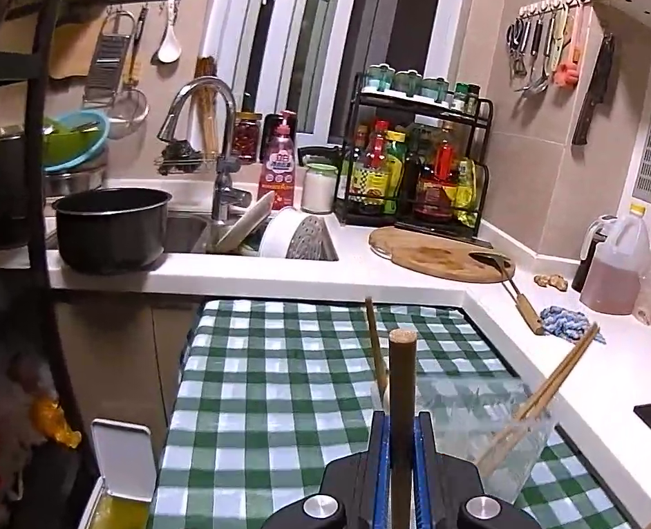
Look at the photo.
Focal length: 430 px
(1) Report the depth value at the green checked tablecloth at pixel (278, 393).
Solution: 523 millimeters
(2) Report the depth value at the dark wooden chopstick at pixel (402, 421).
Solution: 106 millimeters
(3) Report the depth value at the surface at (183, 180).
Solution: 1156 millimeters
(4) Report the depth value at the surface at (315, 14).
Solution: 1200 millimeters
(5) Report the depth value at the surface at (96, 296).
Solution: 717 millimeters
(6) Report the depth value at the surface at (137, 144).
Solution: 1165 millimeters
